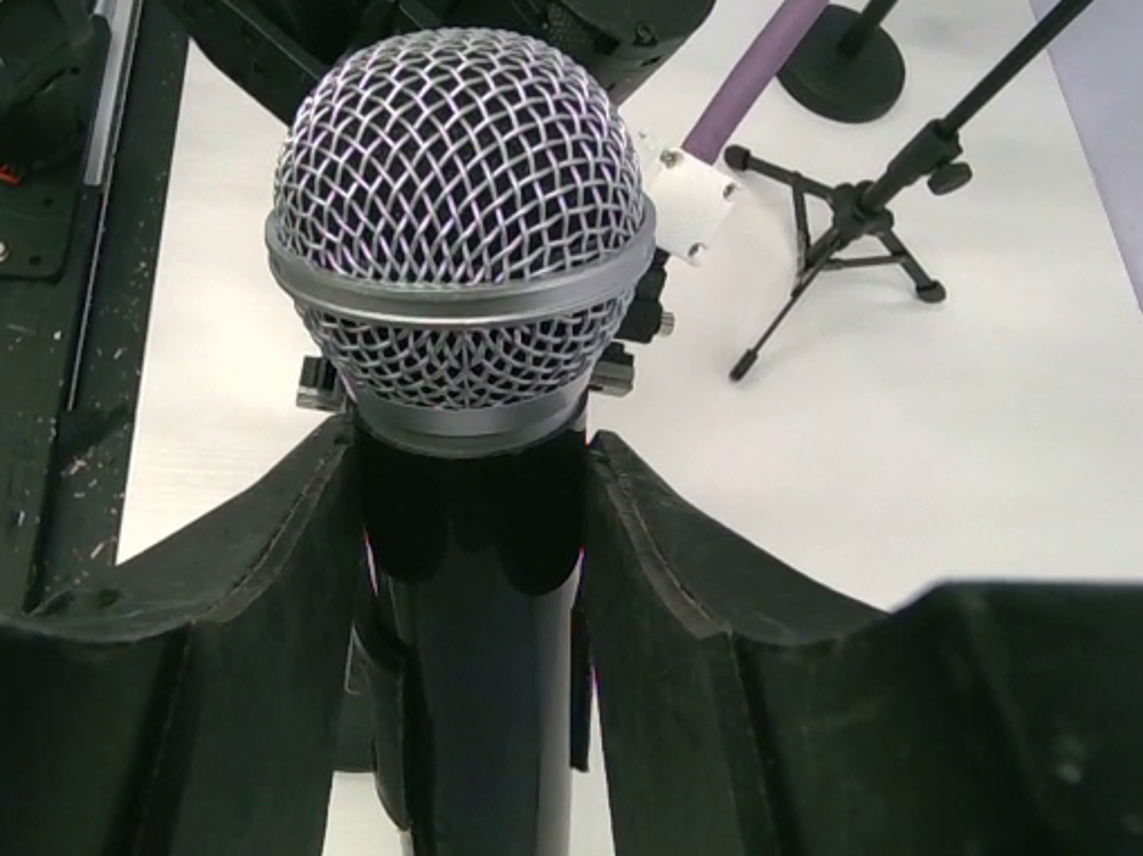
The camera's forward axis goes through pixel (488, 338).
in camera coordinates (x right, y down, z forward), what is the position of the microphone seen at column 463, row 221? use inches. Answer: (-0.1, -0.5, 4.1)
